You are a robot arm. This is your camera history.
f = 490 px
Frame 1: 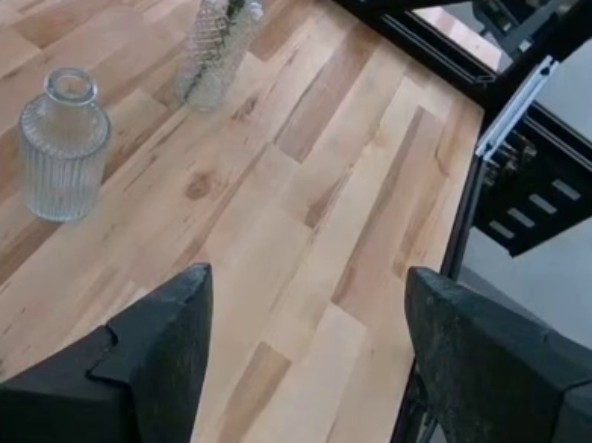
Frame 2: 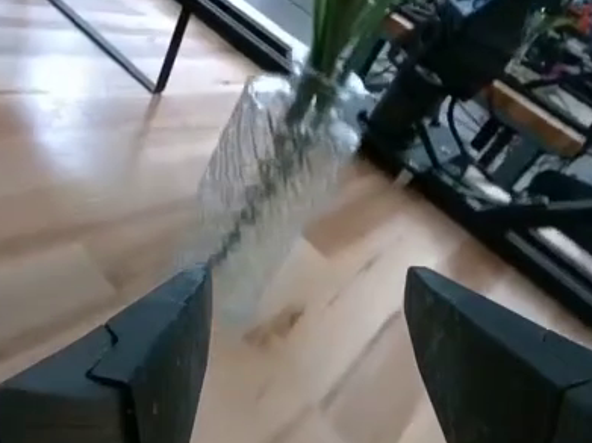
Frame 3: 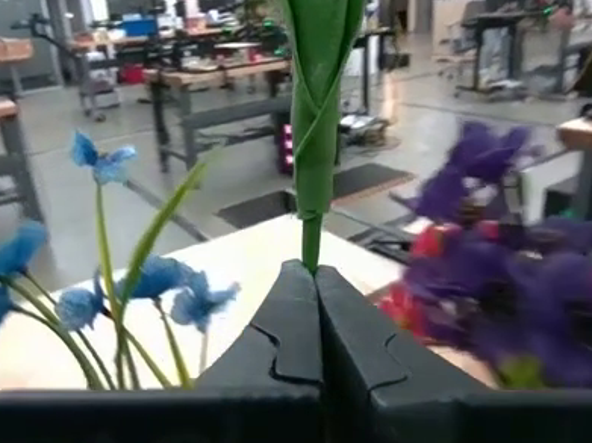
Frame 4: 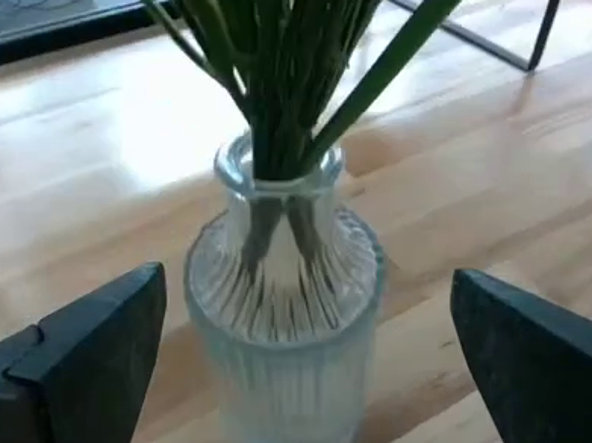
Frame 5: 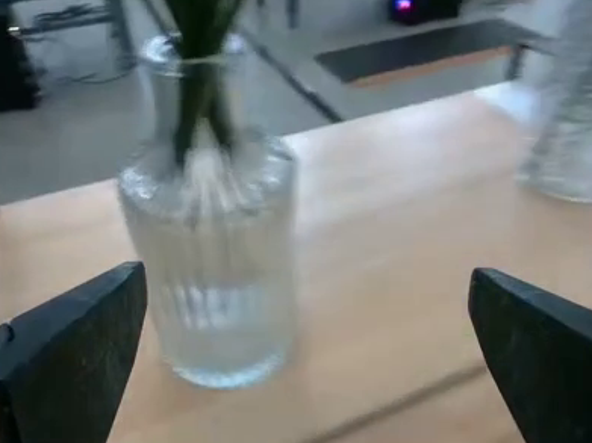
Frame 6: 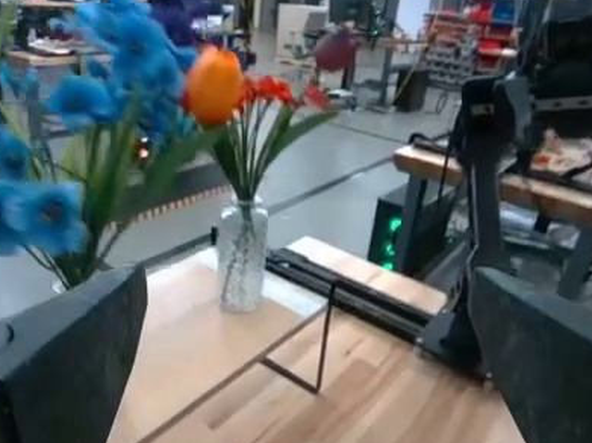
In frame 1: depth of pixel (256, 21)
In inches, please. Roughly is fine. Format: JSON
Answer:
{"answer_in": 17}
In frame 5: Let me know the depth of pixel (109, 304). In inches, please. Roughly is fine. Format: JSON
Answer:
{"answer_in": 3}
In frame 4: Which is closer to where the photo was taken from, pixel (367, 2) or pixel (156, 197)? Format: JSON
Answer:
{"answer": "pixel (367, 2)"}
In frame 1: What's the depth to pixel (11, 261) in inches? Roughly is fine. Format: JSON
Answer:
{"answer_in": 14}
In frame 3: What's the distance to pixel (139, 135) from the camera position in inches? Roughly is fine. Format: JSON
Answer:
{"answer_in": 175}
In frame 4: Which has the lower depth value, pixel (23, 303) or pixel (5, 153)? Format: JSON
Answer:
{"answer": "pixel (23, 303)"}
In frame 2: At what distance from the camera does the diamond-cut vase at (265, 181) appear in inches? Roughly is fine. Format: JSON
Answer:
{"answer_in": 9}
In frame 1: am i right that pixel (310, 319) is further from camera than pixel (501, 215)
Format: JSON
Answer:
{"answer": false}
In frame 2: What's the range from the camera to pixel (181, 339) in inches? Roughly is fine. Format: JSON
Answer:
{"answer_in": 3}
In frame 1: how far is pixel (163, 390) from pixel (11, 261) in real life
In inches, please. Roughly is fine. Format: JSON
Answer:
{"answer_in": 13}
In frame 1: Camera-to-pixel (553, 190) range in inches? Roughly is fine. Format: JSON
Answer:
{"answer_in": 29}
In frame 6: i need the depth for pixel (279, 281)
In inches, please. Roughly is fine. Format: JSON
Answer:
{"answer_in": 25}
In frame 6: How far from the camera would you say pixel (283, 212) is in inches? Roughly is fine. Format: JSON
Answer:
{"answer_in": 127}
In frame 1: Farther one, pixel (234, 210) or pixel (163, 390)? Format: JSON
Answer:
{"answer": "pixel (234, 210)"}
